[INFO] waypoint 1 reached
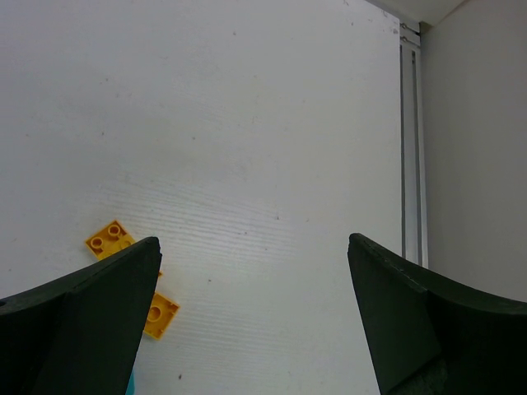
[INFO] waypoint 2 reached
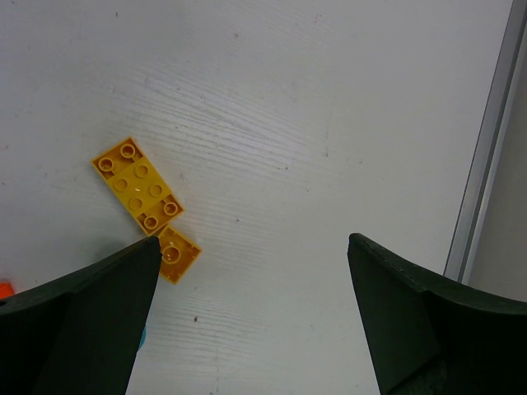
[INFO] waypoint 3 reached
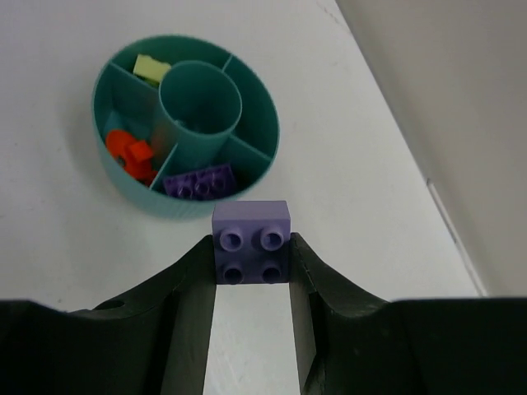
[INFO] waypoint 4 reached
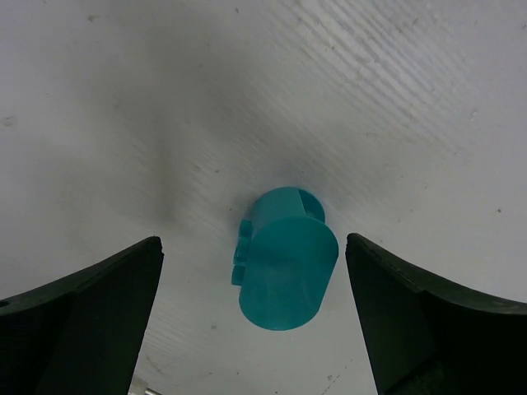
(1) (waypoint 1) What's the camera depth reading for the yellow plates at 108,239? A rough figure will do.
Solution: 11in
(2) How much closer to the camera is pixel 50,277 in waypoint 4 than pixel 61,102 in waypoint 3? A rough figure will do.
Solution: 5in
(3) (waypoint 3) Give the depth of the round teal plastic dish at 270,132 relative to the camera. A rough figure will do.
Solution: 12in
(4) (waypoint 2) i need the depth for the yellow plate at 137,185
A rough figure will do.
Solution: 9in
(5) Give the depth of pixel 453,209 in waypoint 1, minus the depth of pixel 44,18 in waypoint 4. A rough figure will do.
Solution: 13in
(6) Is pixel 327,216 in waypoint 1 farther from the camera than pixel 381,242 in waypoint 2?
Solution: yes
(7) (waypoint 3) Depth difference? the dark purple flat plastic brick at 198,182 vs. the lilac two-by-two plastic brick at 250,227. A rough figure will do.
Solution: 6in
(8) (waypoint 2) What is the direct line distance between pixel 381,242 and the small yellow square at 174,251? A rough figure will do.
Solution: 8in
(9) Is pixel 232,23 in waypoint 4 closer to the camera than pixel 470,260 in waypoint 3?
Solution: yes
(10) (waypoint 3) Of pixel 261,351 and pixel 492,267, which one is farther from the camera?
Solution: pixel 492,267
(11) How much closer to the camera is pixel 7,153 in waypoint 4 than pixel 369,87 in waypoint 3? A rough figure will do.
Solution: 14in
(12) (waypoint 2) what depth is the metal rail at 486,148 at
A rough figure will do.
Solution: 15in
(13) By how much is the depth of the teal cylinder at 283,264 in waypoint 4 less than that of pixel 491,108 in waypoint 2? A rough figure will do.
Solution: 9in
